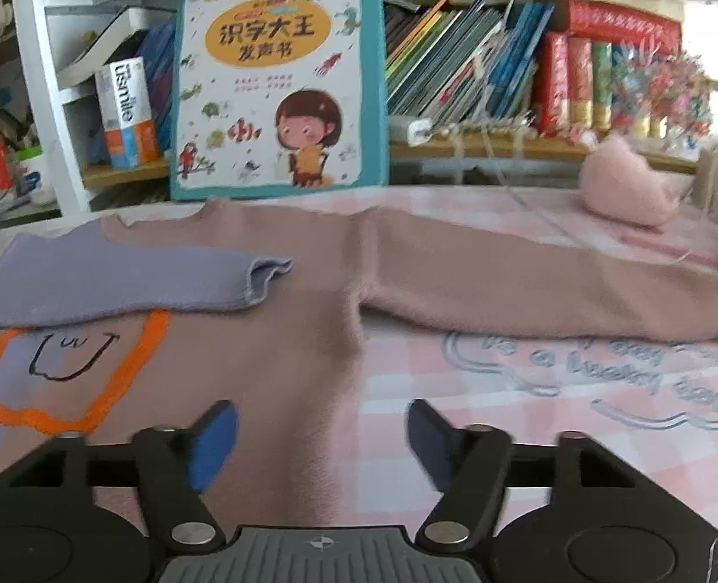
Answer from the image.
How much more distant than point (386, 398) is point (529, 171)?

261 mm.

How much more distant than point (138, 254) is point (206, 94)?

95 mm.

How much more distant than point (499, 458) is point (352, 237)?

257 mm.

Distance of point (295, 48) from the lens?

409 mm.

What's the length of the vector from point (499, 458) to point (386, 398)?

129 mm.

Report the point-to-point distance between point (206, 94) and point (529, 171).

382 mm.

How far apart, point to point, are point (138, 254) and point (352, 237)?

184 mm.

